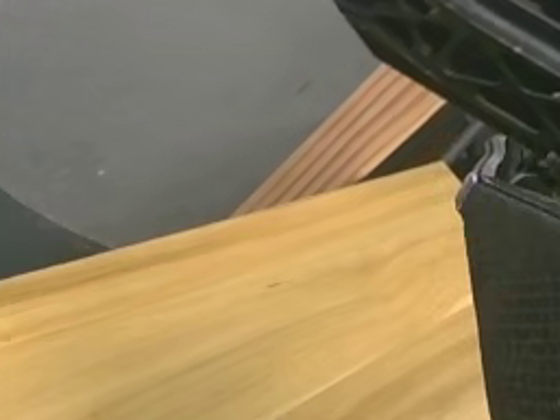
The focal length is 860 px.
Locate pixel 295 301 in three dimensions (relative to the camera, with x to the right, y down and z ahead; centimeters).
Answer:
(0.6, 4.5, 44.3)

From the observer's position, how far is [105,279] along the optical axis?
0.394 metres

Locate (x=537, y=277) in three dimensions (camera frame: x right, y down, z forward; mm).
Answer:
(27, 7, 97)

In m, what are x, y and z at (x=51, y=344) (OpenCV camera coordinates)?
(-0.096, 0.056, 0.357)

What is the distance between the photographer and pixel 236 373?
1.292ft

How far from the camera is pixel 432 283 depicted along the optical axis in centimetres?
51.2

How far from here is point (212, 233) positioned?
0.447m

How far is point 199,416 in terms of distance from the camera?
368mm

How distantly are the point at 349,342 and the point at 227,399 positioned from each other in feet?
0.275

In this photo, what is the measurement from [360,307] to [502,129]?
28.2cm

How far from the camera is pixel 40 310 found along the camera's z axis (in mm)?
365

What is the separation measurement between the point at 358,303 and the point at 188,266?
0.316ft

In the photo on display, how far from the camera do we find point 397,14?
0.181 m

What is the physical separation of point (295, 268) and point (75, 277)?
4.89 inches

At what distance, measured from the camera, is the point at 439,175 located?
63.6 centimetres

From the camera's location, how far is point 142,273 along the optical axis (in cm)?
40.7
